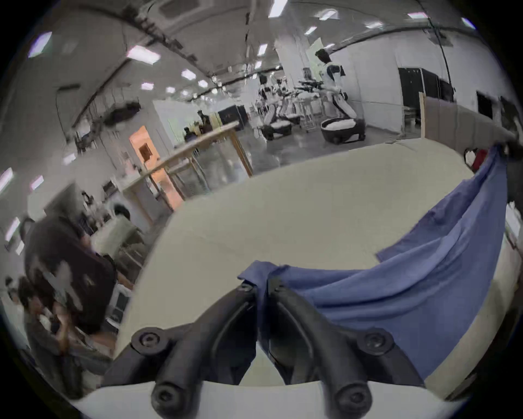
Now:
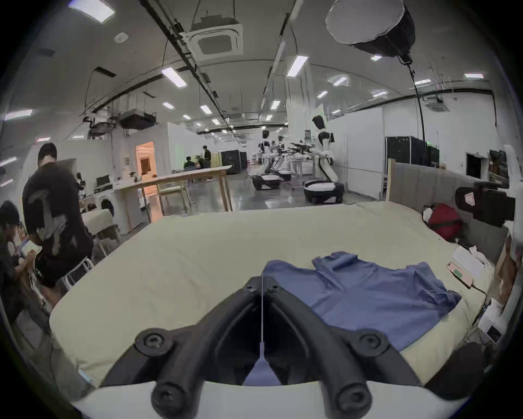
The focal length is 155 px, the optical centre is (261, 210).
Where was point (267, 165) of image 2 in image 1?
[273, 111]
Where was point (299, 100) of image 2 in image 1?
[289, 39]
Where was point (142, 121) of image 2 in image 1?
[126, 112]
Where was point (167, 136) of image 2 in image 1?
[157, 115]
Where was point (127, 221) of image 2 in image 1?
[145, 216]
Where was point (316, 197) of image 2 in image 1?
[337, 137]
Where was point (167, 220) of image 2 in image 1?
[188, 206]
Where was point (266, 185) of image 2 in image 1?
[277, 133]
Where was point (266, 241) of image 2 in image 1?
[328, 207]
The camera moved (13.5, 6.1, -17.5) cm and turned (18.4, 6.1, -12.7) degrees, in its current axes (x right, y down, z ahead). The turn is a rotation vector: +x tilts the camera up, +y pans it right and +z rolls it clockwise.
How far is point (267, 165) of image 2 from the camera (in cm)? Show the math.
In image 1: (273, 111)
Lens distortion: too large to triangulate
Depth by eye ≈ 380.0 cm
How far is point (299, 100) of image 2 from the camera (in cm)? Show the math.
In image 1: (289, 39)
Lens distortion: too large to triangulate
Depth by eye ≈ 489.2 cm
